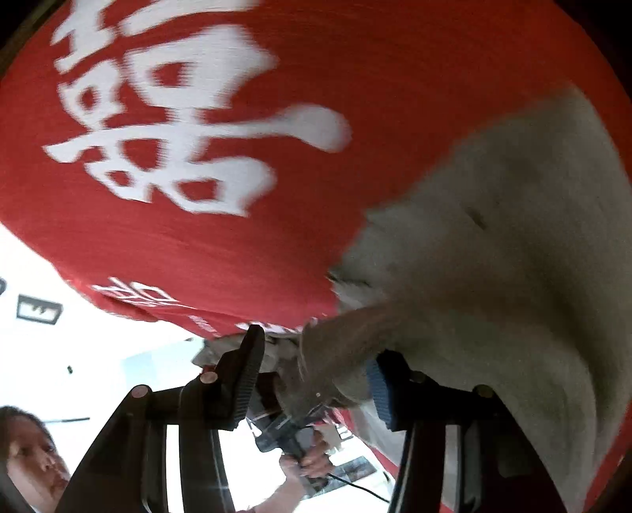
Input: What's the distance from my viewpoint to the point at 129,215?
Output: Approximately 0.154 metres.
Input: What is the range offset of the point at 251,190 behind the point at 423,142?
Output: by 0.040 metres
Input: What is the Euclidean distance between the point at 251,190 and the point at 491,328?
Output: 0.157 metres
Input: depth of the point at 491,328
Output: 0.095 metres from the camera.
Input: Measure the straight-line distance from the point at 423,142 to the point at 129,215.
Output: 0.212 metres
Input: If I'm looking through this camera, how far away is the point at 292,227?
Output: Around 0.191 metres.
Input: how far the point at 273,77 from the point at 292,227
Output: Around 0.126 metres, point to point.
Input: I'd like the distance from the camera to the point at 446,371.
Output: 0.123 metres or so.
